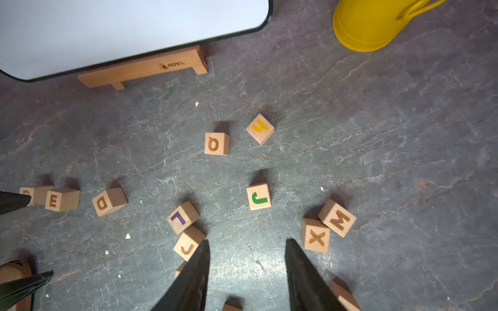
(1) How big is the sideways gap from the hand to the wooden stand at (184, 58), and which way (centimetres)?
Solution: Left by 8.7 centimetres.
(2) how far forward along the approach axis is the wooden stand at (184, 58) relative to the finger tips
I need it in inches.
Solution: 8.1 inches.
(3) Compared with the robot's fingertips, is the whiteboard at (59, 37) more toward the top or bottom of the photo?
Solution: Top.
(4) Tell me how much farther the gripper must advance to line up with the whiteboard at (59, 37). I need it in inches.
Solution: 8.1 inches.
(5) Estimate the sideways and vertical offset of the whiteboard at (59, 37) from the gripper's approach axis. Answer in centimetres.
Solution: Left by 25.0 centimetres; up by 11.2 centimetres.
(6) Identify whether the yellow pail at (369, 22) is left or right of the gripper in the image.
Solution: Right.
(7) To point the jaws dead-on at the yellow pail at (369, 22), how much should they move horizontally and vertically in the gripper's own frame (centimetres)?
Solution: Right by 14.7 centimetres; up by 12.5 centimetres.
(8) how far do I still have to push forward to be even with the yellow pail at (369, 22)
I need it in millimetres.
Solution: 193 millimetres.
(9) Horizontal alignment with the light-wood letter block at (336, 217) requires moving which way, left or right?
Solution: Right.
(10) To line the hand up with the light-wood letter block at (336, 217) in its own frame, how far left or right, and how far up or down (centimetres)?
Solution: Right by 11.4 centimetres; down by 8.2 centimetres.
